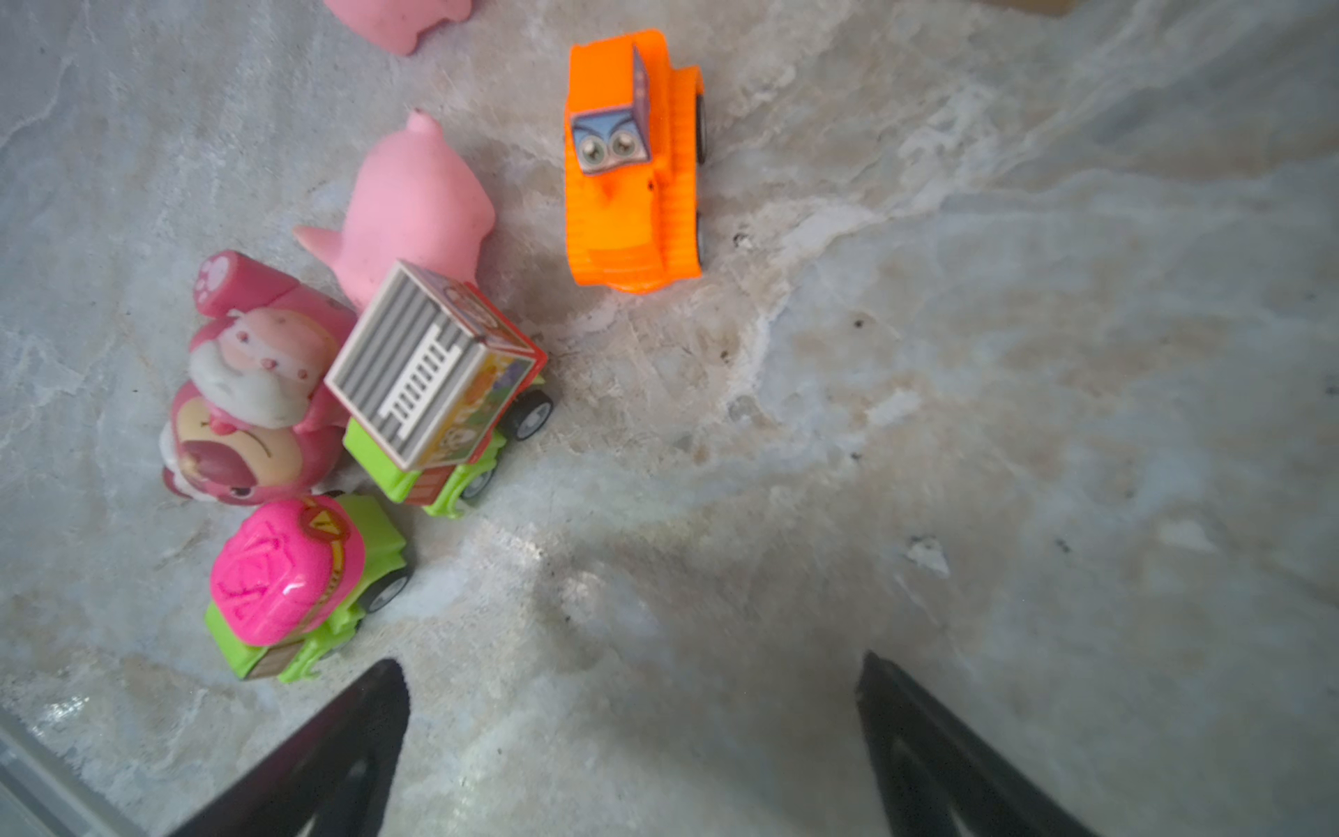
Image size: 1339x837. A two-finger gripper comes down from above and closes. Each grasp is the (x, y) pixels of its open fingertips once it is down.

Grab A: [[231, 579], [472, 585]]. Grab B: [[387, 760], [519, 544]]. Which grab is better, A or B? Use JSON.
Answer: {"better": "A", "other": "misses"}

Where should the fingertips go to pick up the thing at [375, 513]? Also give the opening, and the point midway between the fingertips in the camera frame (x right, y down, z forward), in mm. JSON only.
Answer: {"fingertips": [[289, 488], [406, 653]], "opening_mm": 55, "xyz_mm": [-78, 38, 127]}

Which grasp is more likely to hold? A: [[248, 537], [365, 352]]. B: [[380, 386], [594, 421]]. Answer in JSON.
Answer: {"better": "B", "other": "misses"}

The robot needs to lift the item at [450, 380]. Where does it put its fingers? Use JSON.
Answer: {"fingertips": [[406, 526], [527, 266]]}

